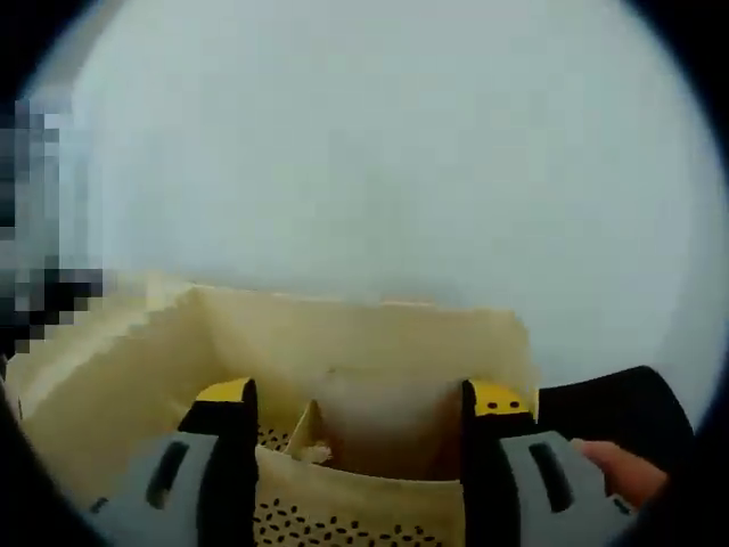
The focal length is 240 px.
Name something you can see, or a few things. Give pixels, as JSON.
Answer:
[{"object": "open drawer", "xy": [342, 342]}]

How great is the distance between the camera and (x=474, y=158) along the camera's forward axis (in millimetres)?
154

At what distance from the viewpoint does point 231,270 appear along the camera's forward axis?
9.06 inches

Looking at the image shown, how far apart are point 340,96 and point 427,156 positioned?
3.44 inches

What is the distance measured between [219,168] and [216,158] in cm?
1.1

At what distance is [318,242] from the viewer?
0.656 feet

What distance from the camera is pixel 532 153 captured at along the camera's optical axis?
0.140 metres

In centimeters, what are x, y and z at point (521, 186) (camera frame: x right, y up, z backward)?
(12.6, 7.0, -15.3)

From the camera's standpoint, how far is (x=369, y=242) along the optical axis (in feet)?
0.630

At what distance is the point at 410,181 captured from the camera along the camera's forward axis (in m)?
0.170

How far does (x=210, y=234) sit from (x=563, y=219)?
0.348 metres

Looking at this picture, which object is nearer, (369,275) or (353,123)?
(353,123)

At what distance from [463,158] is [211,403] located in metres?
0.213

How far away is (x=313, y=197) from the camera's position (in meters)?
0.188

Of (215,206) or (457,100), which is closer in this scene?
(457,100)

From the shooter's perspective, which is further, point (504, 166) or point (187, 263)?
point (187, 263)

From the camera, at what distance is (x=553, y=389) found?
20.5cm

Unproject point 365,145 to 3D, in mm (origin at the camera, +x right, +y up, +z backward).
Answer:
(1, 99, -167)
